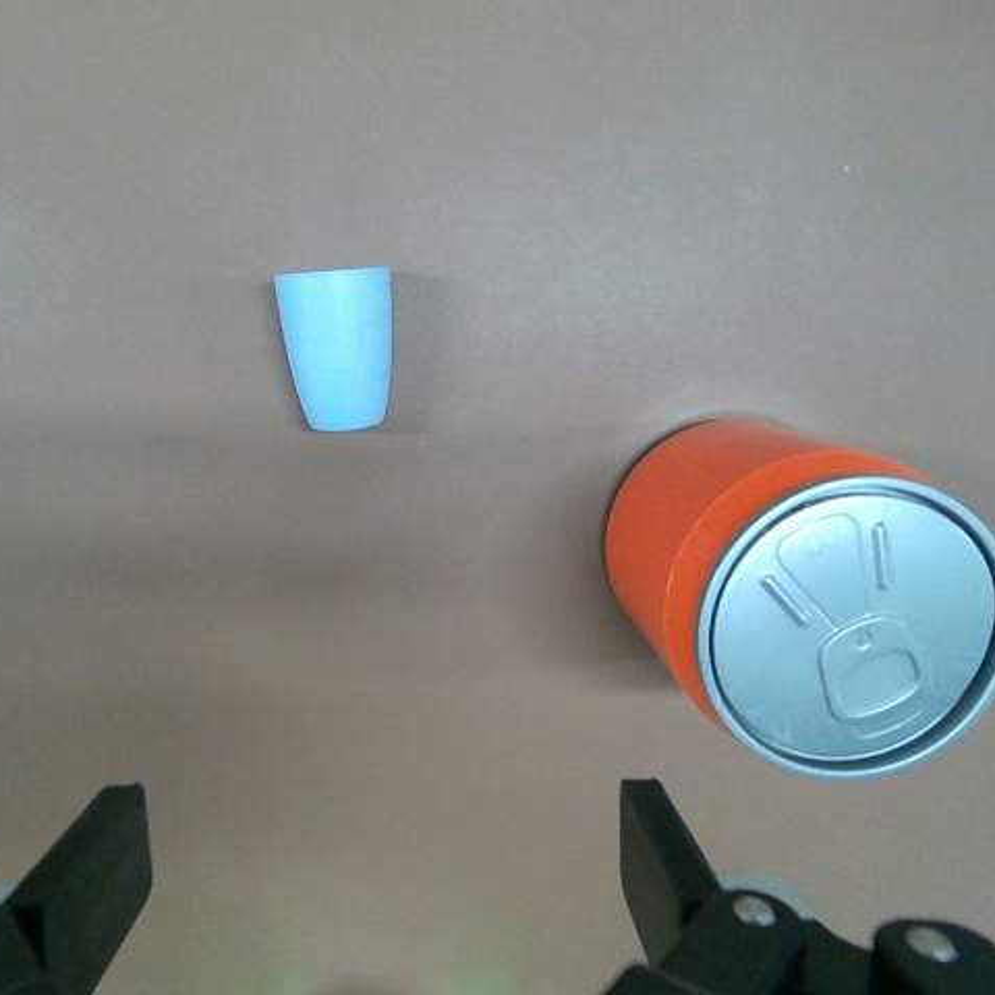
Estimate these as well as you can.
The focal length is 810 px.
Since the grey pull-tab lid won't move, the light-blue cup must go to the right in the image to meet it.
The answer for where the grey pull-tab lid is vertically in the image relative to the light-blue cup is down.
